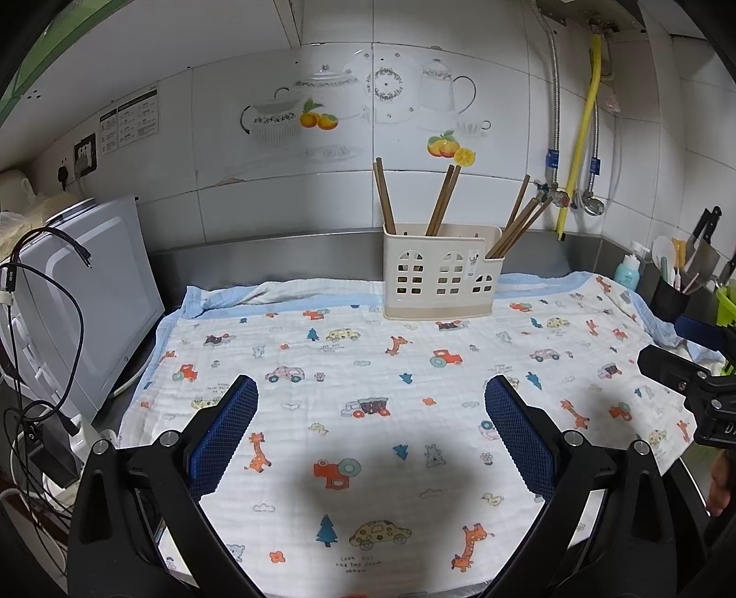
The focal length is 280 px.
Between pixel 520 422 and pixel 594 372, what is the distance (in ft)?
1.270

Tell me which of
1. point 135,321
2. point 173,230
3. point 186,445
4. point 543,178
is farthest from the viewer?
point 543,178

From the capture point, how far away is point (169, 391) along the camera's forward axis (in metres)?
0.299

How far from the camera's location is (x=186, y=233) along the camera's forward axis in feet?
1.530

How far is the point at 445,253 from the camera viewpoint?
0.398 metres

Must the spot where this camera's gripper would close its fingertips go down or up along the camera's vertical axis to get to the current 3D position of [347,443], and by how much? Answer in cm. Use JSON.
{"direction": "down", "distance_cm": 11.5}

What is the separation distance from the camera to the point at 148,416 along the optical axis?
250 millimetres

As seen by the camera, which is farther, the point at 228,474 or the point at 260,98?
the point at 260,98

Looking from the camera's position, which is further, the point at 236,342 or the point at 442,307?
the point at 442,307

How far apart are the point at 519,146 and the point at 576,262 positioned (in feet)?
1.144

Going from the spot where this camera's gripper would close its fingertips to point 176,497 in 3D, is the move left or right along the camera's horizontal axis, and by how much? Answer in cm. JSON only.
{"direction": "left", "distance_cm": 4.6}

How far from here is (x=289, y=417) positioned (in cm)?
29.0

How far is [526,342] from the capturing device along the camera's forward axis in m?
0.398

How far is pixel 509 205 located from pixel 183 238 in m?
0.680

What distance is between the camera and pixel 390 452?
255mm

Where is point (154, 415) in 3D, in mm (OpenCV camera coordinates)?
(-275, 149, 257)

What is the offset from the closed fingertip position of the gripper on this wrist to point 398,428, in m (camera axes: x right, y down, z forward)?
(0.030, 0.106, 0.152)

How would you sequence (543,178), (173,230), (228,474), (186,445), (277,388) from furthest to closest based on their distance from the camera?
(543,178) > (173,230) > (277,388) > (228,474) > (186,445)

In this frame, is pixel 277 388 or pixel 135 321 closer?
pixel 277 388

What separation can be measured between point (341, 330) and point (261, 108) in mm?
406

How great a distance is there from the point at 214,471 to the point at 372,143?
50.2 centimetres

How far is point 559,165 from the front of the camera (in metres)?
0.492

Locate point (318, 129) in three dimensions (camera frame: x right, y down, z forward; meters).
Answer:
(-0.091, -0.288, 0.419)

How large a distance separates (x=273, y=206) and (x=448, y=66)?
0.422 meters

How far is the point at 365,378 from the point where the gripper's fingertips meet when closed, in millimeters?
227

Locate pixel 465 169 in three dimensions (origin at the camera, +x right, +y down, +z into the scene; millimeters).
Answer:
(181, -248, 488)

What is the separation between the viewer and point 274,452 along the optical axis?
9.78 inches
